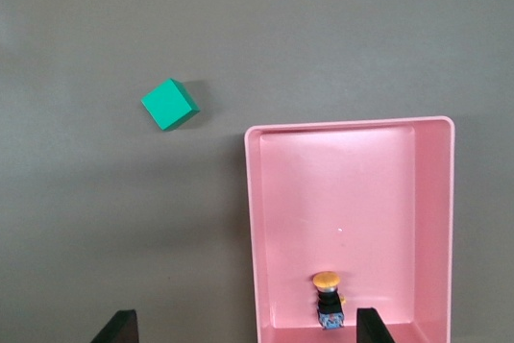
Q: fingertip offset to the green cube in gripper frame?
12.0 cm to the left, 12.0 cm up and 33.4 cm forward.

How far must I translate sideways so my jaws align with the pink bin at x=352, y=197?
Best guess: 13.0 cm to the right.

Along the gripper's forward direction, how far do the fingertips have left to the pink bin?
Roughly 37.4 cm.

